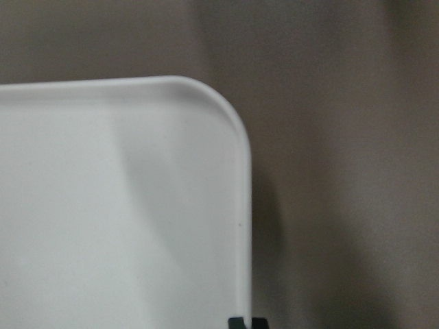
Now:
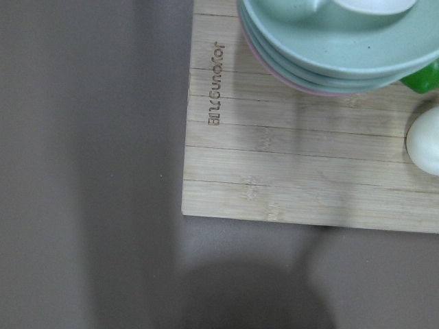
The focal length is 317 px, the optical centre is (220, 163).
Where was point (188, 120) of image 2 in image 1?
out of view
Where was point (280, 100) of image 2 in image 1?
out of view
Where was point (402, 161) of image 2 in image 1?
out of view
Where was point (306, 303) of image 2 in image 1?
out of view
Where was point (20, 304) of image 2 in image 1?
out of view
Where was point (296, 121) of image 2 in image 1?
out of view
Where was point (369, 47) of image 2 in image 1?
out of view
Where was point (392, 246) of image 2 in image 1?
out of view
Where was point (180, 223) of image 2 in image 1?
out of view
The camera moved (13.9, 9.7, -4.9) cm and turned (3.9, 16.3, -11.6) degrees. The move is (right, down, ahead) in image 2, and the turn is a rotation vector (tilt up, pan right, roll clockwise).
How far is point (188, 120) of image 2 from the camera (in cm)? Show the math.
Match in image 1: out of view, so can't triangulate
Depth ≈ 28.2 cm
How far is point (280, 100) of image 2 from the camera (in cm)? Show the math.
Match in image 1: out of view, so can't triangulate
Depth ≈ 27.9 cm
